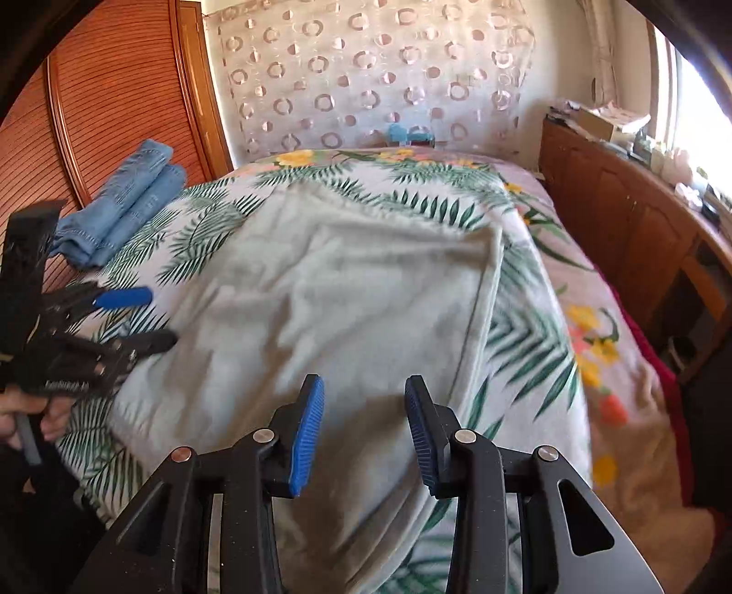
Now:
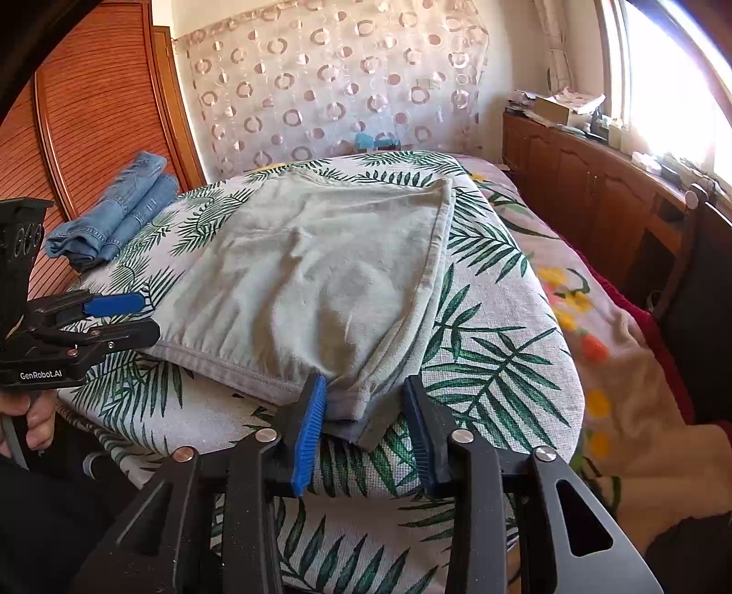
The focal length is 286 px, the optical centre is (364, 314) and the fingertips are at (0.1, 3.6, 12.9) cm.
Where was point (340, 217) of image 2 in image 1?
[353, 271]
